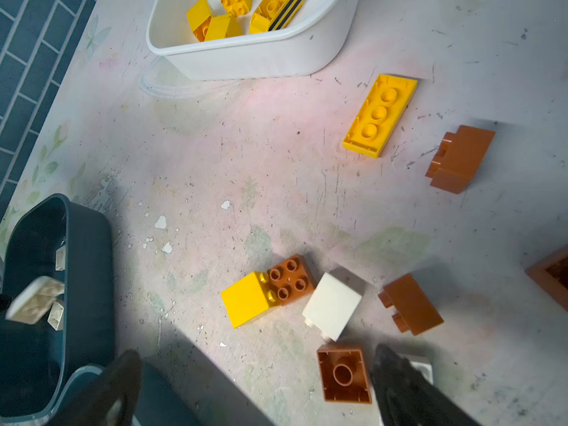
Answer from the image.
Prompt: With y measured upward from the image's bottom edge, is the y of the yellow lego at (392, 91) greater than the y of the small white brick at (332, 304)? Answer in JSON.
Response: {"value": "yes"}

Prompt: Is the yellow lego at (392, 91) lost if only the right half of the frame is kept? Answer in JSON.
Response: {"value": "no"}

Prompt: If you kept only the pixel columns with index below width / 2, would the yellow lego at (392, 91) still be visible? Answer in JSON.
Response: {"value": "no"}

